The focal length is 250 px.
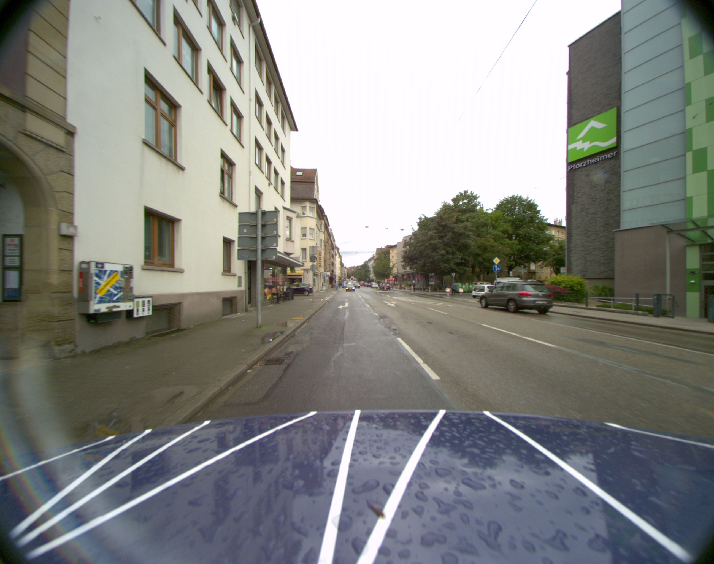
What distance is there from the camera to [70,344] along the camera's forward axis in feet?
15.7

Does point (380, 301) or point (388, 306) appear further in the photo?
point (380, 301)

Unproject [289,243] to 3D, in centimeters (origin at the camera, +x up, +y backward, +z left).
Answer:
(344, -2086, 569)

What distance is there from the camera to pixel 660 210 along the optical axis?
15234mm

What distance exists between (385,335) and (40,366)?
759cm

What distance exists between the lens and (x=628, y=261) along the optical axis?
1636cm

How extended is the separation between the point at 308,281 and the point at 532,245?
4595 centimetres

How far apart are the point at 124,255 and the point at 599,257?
27.4 meters

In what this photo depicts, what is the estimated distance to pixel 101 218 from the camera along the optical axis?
544 centimetres

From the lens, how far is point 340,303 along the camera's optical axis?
21287 millimetres

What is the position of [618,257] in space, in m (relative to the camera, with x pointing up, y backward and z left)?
(1.81, -16.74, -17.36)

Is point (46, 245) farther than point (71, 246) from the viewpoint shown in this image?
No

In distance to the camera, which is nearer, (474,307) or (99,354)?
(99,354)

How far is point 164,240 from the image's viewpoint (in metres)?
9.20

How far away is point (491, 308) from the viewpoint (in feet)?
47.1

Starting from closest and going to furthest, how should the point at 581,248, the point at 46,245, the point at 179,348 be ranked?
the point at 46,245, the point at 179,348, the point at 581,248

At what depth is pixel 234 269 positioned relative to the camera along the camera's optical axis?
11749mm

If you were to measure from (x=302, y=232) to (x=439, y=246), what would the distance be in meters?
20.8

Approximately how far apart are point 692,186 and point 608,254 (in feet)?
18.5

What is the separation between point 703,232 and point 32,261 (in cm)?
2336

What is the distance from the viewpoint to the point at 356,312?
47.1ft

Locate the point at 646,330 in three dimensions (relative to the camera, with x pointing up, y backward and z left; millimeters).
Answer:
(-1710, -9393, -10778)

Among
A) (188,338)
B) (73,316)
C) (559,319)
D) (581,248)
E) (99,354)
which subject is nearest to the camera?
(73,316)
